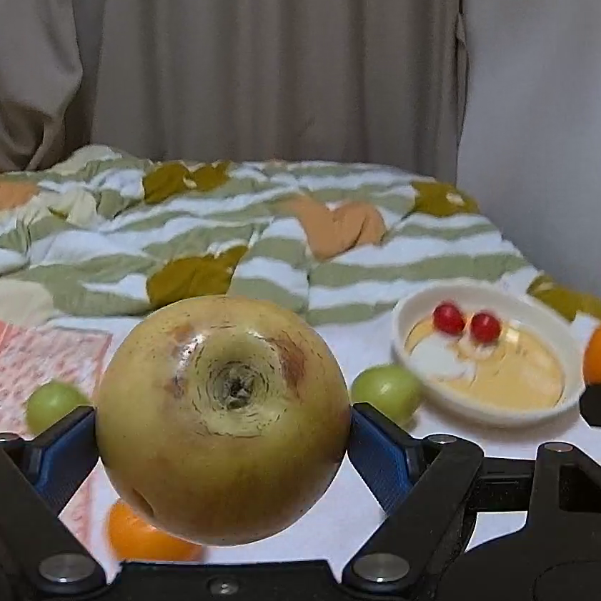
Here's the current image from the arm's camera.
How far is the big yellowish pear at 222,420 from me, looking through this camera? Roughly is fine. Use a full sentence. The big yellowish pear at 222,420 is at a depth of 12 centimeters.
In the real world, how wide is the big yellowish pear at 222,420? Roughly is fine. Use a full sentence. The width of the big yellowish pear at 222,420 is 6 centimeters.
